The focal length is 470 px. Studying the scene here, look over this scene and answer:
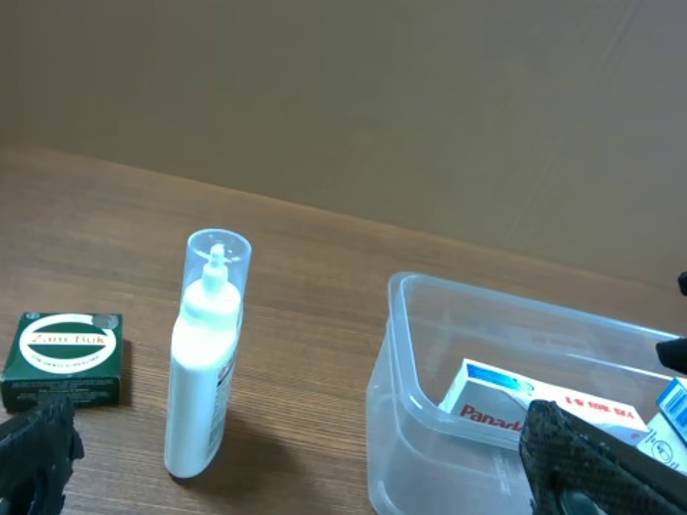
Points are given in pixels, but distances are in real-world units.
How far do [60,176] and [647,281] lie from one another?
2.548 feet

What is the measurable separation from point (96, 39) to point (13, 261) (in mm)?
290

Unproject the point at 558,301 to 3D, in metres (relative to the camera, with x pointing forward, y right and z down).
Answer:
(0.557, 0.246, 0.050)

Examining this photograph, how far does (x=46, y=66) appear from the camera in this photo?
0.519m

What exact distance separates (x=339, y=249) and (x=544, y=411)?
44.3 cm

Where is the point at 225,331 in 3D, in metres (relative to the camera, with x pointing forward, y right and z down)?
(0.212, -0.055, 0.034)

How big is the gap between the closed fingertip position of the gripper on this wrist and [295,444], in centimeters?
21.4

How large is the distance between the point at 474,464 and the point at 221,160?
0.475 m

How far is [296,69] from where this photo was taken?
1.730 ft

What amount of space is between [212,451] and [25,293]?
209 millimetres

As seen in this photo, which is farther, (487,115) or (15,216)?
(487,115)

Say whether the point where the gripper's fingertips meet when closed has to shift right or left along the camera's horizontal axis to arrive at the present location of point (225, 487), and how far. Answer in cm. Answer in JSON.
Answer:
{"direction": "left", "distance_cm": 5.6}

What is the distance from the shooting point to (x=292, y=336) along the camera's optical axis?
0.379 metres

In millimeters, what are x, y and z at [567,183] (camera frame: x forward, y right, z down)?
(602, 276, -92)

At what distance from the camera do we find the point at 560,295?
0.570 metres

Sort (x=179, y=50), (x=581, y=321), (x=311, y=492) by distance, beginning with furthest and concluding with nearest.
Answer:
1. (x=179, y=50)
2. (x=581, y=321)
3. (x=311, y=492)

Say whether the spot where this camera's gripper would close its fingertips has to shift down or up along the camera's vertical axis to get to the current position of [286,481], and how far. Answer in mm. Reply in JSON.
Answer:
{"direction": "down", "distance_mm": 96}

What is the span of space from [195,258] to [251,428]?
14.1cm

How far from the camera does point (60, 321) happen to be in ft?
0.940

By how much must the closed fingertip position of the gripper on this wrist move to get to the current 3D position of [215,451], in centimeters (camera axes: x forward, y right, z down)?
(16.4, -6.3, 7.7)

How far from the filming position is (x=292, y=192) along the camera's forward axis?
1.977 ft

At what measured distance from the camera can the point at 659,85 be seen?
0.544 metres

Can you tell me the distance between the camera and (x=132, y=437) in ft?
0.860

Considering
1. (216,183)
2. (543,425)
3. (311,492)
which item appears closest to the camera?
(543,425)

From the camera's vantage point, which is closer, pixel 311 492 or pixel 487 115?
pixel 311 492

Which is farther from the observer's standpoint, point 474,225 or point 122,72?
point 474,225

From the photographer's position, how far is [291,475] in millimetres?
270
